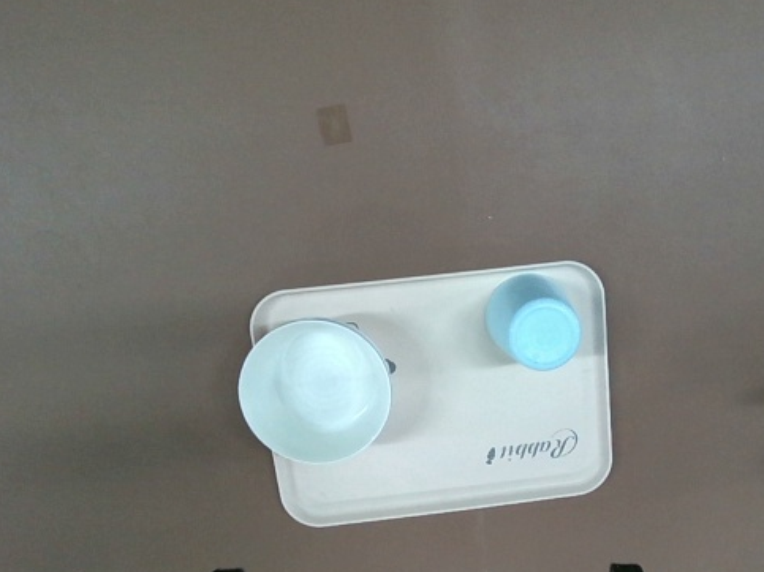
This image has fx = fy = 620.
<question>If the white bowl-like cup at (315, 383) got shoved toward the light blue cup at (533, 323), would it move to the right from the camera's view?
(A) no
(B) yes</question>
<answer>B</answer>
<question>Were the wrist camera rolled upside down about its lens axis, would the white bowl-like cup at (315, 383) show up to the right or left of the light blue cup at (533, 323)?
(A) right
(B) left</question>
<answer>A</answer>
